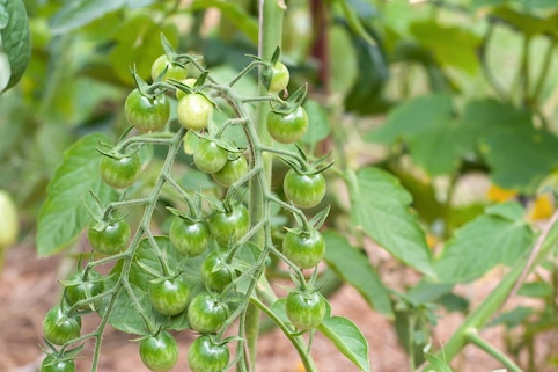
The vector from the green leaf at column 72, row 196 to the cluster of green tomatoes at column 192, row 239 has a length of 23.1cm.
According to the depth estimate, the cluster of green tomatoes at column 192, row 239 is 62.9cm from the camera.
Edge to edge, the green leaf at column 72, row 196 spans 4.7cm.
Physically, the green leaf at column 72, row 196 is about 8.9cm in length.
